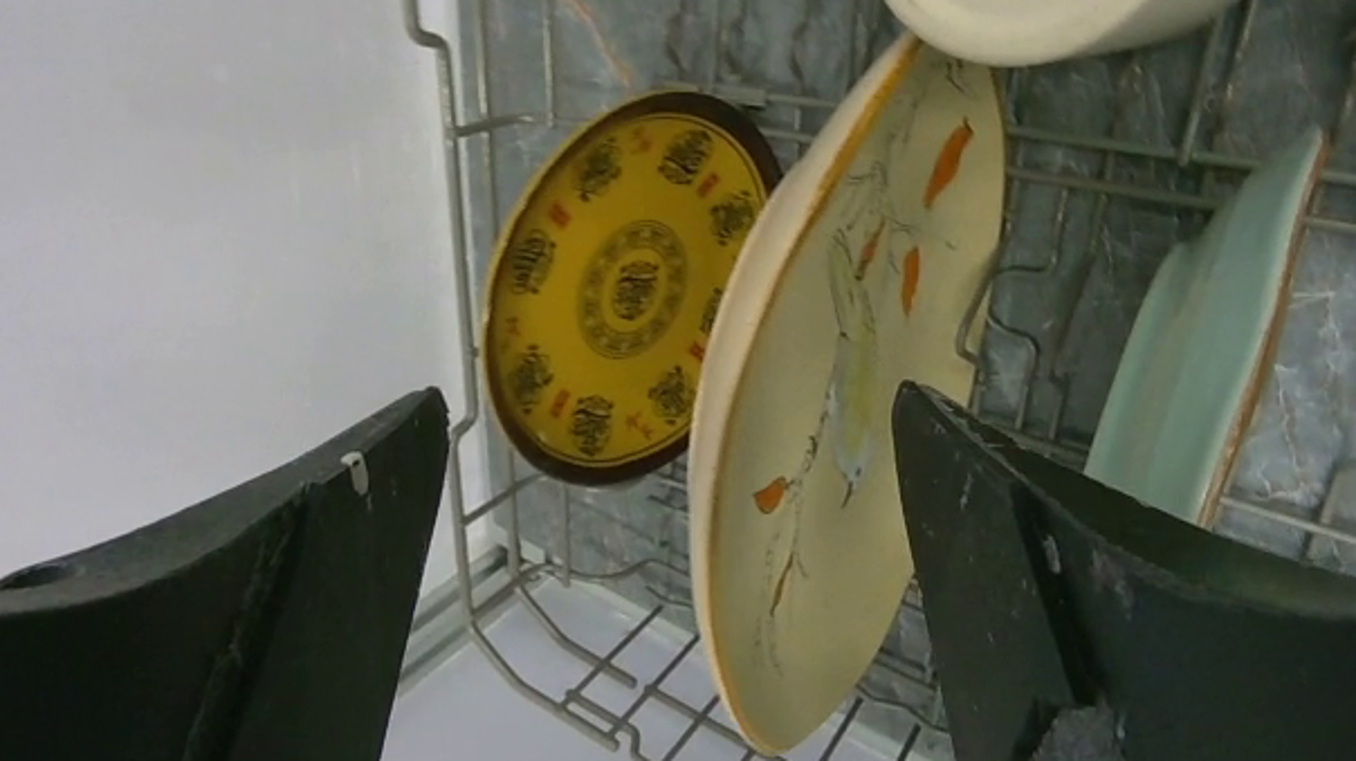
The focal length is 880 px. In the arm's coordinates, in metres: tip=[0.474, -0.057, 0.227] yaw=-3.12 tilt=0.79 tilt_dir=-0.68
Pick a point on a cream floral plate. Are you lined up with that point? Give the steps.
Cream floral plate: at (863, 263)
Spot straight below the gripper: (778, 333)
Error right in the picture ≈ -0.022 m (as if seen from straight overhead; perspective puts the point's pixel right of the landing spot)
Error up in the picture ≈ -0.016 m (as if seen from straight overhead; perspective puts the point's pixel above the landing spot)
Picture right, in the arm's axes = (cos(yaw), sin(yaw)) = (cos(-3.12), sin(-3.12)) = (-1.000, -0.022)
Picture up, in the arm's axes = (-sin(yaw), cos(yaw)) = (0.022, -1.000)
Move = error right × picture right + error up × picture up = -0.022 × (-1.000, -0.022) + (-0.016) × (0.022, -1.000) = (0.022, 0.016) m
Goal = tip + move = (0.474, -0.057) + (0.022, 0.016) = (0.496, -0.041) m
Distance to move = √(0.022² + 0.016²) = 0.027 m
Lined up (within 0.02 m)? 0.027 ≥ 0.02, so no
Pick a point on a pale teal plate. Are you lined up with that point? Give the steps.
Pale teal plate: at (1184, 398)
Spot straight below the gripper: (778, 333)
Error right in the picture ≈ 0.070 m
Error up in the picture ≈ 0.000 m
Picture right, in the arm's axes = (cos(yaw), sin(yaw)) = (cos(-3.12), sin(-3.12)) = (-1.000, -0.022)
Picture up, in the arm's axes = (-sin(yaw), cos(yaw)) = (0.022, -1.000)
Move = error right × picture right + error up × picture up = 0.070 × (-1.000, -0.022) + 0.000 × (0.022, -1.000) = (-0.070, -0.002) m
Goal = tip + move = (0.474, -0.057) + (-0.070, -0.002) = (0.404, -0.059) m
Distance to move = √((-0.070)² + (-0.002)²) = 0.070 m
Lined up (within 0.02 m)? 0.070 ≥ 0.02, so no
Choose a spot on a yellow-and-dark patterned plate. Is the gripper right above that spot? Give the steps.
Yellow-and-dark patterned plate: at (618, 245)
Spot straight below the gripper: (778, 333)
Error right in the picture ≈ -0.123 m
Error up in the picture ≈ -0.034 m (as if seen from straight overhead; perspective puts the point's pixel above the landing spot)
Picture right, in the arm's axes = (cos(yaw), sin(yaw)) = (cos(-3.12), sin(-3.12)) = (-1.000, -0.022)
Picture up, in the arm's axes = (-sin(yaw), cos(yaw)) = (0.022, -1.000)
Move = error right × picture right + error up × picture up = -0.123 × (-1.000, -0.022) + (-0.034) × (0.022, -1.000) = (0.122, 0.037) m
Goal = tip + move = (0.474, -0.057) + (0.122, 0.037) = (0.596, -0.020) m
Distance to move = √(0.122² + 0.037²) = 0.127 m
Lined up (within 0.02 m)? 0.127 ≥ 0.02, so no
